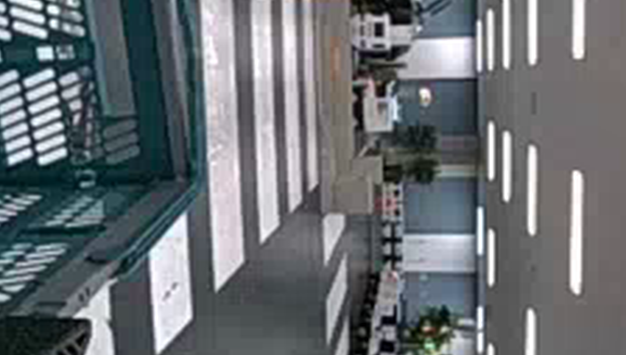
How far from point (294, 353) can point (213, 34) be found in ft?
10.091

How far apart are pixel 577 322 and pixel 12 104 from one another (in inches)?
262.67

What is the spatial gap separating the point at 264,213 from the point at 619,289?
9.838 ft

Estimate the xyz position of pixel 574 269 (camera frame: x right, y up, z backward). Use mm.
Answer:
(2654, -935, -6170)

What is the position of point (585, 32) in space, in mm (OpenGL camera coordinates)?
(2609, 1395, -5693)

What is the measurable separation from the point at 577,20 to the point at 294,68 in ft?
9.633

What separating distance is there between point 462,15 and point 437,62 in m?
1.174

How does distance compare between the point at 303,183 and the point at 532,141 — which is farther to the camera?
the point at 532,141

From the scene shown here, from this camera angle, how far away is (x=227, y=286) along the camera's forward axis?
3423 millimetres

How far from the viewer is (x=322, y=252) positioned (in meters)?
6.662

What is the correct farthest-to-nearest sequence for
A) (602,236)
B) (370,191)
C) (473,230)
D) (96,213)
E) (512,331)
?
(473,230), (512,331), (370,191), (602,236), (96,213)

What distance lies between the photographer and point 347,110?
779.6 cm

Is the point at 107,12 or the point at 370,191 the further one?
the point at 370,191

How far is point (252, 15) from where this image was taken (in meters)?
3.919

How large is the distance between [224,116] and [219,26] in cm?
48.6

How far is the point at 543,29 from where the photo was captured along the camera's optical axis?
24.548 ft

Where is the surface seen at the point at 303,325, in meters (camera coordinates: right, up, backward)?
(-0.088, -1.343, -5.593)

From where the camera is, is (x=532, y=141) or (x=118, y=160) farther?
(x=532, y=141)

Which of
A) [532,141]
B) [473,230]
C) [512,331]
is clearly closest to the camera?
[532,141]

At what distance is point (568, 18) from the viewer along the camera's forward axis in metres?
6.277

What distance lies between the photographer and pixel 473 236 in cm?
1380.4

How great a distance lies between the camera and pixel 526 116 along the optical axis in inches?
340.29

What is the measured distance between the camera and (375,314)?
1041.2cm
